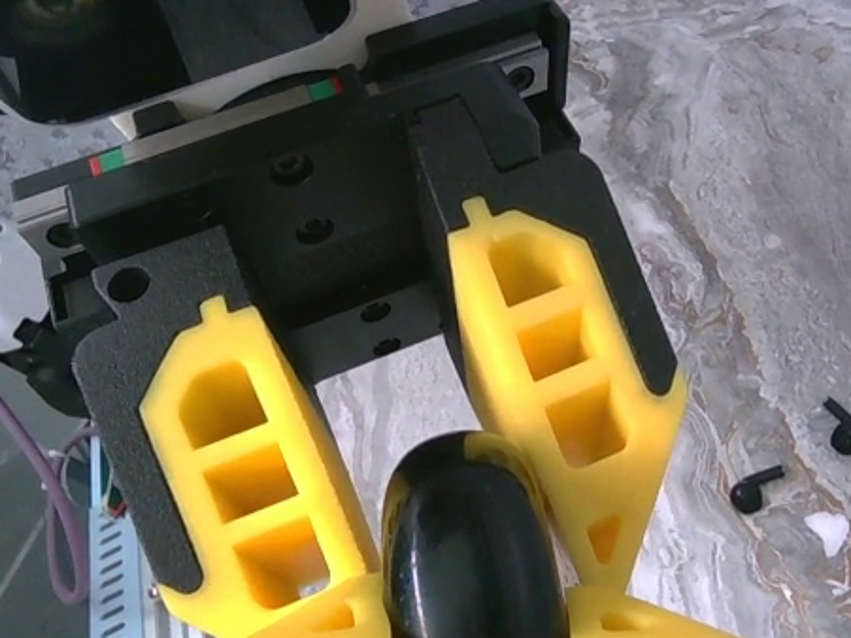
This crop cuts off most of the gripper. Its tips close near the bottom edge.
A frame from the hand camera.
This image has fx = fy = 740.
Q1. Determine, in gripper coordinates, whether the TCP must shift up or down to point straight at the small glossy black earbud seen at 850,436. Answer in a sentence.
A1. To aim directly at the small glossy black earbud seen at 850,436, the end effector must shift, in its own frame, down.

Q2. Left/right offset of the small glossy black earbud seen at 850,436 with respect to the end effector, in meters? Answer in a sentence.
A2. In the left-right direction, the small glossy black earbud seen at 850,436 is displaced from the claw by 0.19m to the right.

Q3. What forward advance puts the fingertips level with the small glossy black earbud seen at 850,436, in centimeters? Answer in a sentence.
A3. The fingertips would draw level with the small glossy black earbud seen at 850,436 after a forward move of 24cm.

